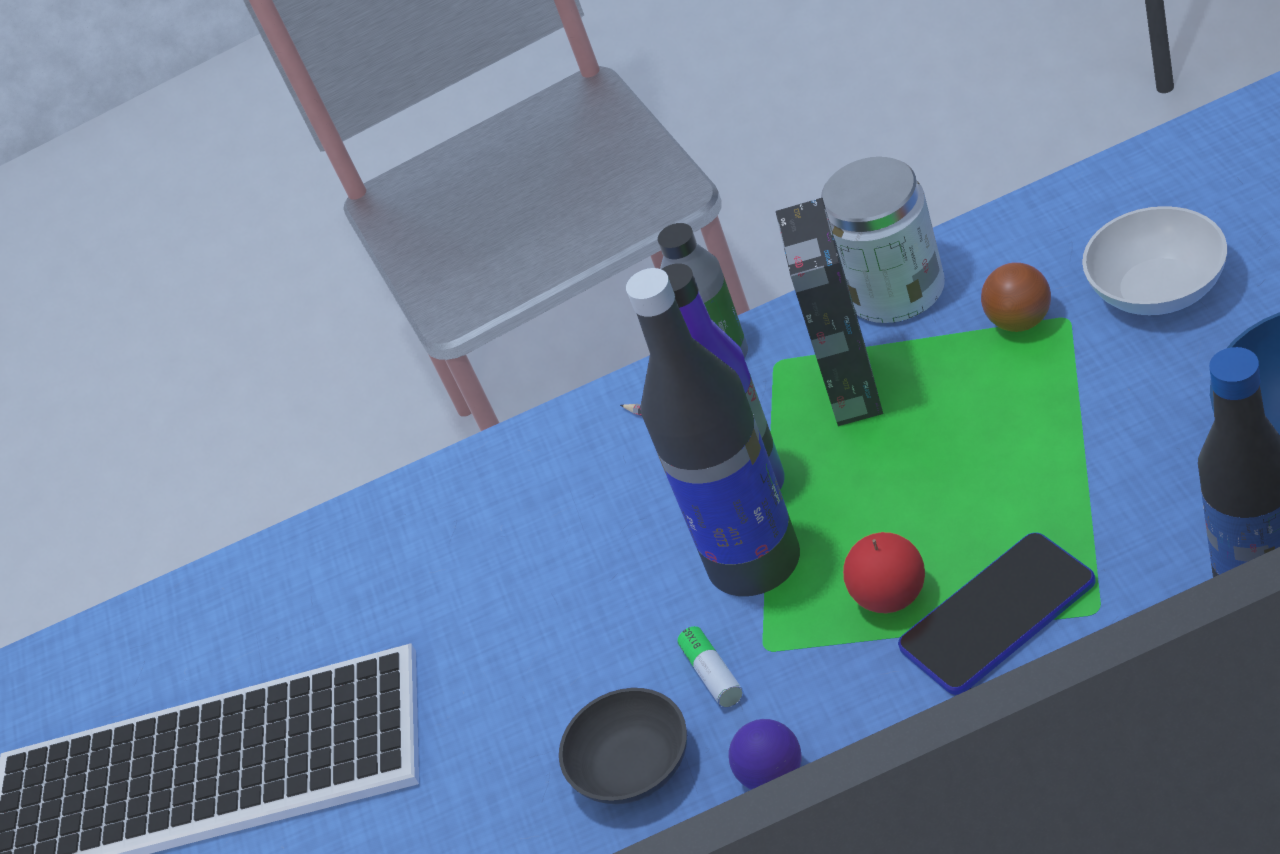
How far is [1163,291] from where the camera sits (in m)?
1.65

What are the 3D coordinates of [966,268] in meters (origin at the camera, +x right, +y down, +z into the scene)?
(0.281, -0.137, 1.741)

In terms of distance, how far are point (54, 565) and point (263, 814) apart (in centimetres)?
181.3

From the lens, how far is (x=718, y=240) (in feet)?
8.81

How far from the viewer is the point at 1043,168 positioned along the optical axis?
320.1cm

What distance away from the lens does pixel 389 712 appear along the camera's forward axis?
1563 mm

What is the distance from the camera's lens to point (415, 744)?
1.55 metres

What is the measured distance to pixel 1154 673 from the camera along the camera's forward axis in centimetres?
85.4

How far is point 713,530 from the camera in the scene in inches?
59.38

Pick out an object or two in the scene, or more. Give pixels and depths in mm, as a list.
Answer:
- box (828, 311): 1566 mm
- phone (996, 612): 1474 mm

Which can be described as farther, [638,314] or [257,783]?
[257,783]

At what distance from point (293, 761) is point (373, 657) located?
0.11 meters

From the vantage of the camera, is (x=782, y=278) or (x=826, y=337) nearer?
(x=826, y=337)

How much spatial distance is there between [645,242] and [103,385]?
50.99 inches

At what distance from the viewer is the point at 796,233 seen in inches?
61.73

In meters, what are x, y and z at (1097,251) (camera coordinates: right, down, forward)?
(0.378, -0.145, 1.671)

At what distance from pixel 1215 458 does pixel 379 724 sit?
660 mm
